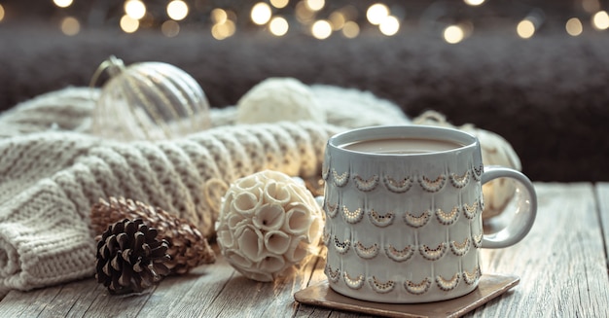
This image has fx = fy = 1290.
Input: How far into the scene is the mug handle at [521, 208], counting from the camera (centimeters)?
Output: about 84.9 cm
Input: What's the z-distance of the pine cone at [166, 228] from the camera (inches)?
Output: about 34.7 in
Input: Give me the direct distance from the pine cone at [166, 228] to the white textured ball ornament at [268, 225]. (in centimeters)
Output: about 7.1 cm
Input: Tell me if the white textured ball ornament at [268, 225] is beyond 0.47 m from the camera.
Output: yes
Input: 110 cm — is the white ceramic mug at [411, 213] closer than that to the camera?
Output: yes
